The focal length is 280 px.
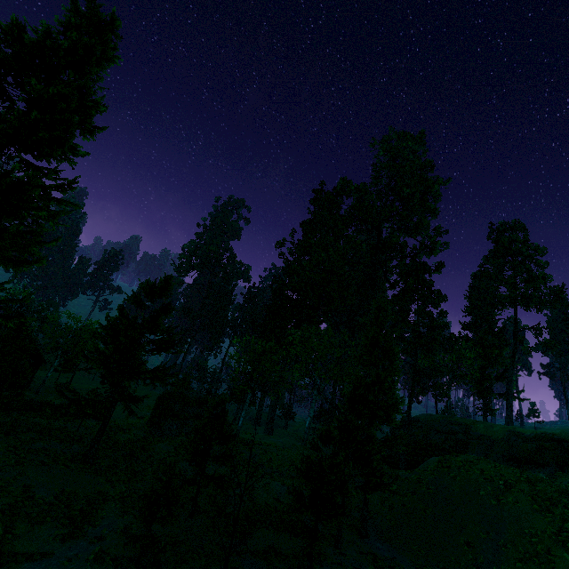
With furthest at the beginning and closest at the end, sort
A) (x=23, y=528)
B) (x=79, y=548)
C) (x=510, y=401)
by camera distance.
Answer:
(x=510, y=401)
(x=23, y=528)
(x=79, y=548)

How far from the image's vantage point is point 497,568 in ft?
46.9

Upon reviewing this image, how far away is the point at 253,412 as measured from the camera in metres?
69.8

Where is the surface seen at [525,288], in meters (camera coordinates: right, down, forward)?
(31.71, 0.53, 37.38)

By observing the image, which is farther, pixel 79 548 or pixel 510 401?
pixel 510 401

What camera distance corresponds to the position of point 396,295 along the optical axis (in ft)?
144

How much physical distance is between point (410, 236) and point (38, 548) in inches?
1853

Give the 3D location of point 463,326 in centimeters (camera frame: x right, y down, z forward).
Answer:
(3408, 803, 5412)

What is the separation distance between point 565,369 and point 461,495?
73050mm

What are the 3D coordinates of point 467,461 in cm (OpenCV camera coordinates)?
(1282, 1245, 1997)

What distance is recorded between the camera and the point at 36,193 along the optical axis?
38.3ft

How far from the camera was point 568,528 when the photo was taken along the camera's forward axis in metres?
13.6

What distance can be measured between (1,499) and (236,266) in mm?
64892

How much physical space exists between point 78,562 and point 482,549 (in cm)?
1963

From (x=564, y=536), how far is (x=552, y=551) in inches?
37.7

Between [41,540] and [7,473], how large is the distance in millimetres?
6068

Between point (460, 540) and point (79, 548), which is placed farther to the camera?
point (460, 540)

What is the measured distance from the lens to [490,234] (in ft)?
150

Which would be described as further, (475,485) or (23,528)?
(475,485)

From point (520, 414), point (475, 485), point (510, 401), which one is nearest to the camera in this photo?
point (475, 485)

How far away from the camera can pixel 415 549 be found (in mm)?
17734

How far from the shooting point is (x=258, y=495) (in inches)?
743

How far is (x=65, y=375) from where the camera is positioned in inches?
2226
